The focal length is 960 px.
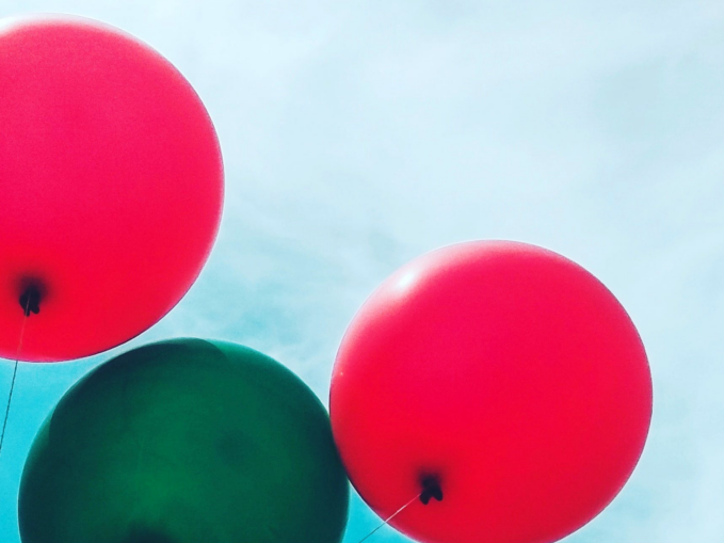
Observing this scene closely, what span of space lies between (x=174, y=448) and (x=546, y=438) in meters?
1.20

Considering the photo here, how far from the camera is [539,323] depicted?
122 inches

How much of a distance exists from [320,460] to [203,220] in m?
0.94

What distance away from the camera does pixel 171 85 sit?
3342 millimetres

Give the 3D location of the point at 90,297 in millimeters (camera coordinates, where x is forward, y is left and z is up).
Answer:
(3168, 887, -85)

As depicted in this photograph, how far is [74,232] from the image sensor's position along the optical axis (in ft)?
9.82

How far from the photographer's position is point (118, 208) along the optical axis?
120 inches

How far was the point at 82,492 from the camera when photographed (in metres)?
3.13

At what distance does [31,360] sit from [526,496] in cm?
180

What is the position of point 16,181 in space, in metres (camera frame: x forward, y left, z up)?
(2.96, 1.05, 0.27)

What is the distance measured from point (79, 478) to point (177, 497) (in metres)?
0.36

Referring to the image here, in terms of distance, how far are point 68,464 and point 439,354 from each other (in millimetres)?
1285

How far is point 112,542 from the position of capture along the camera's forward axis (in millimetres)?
3058

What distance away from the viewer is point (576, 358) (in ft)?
10.2

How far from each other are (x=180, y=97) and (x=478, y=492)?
5.49 ft

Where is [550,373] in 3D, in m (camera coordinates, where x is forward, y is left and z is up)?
(3.05, -0.60, -0.33)

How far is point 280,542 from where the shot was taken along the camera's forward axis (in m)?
3.13

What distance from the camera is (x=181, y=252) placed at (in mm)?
3332
